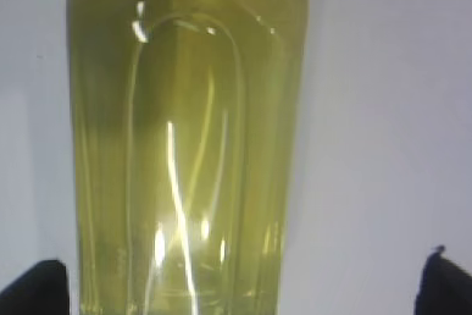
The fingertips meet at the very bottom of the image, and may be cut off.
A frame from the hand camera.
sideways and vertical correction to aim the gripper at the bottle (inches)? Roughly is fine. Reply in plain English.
Shift 1 inch left and 2 inches up.
